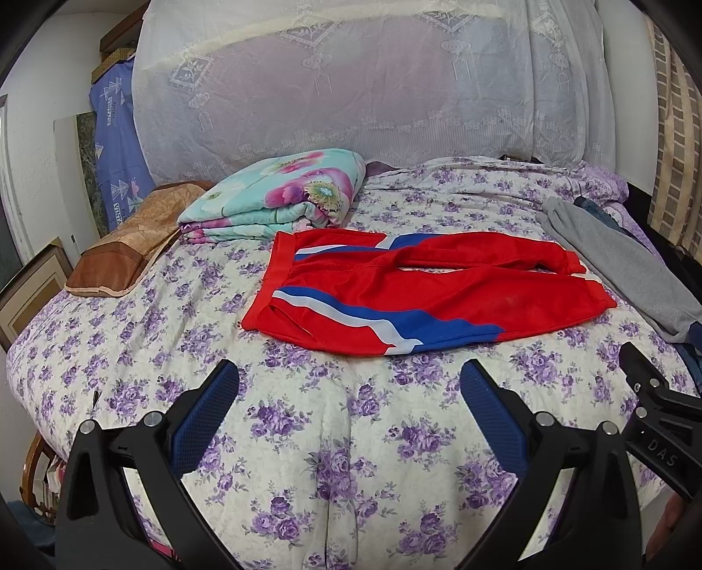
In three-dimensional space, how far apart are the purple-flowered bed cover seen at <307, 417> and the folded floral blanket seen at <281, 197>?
Around 44.5 cm.
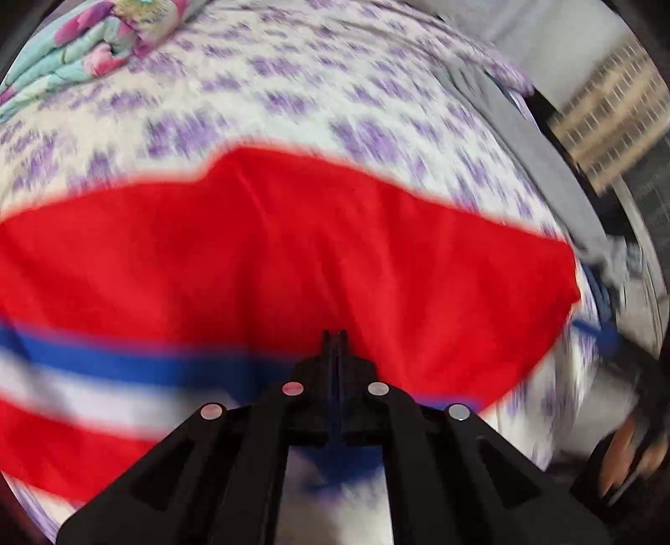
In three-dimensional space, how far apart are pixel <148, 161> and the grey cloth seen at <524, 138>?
Around 60.7 cm.
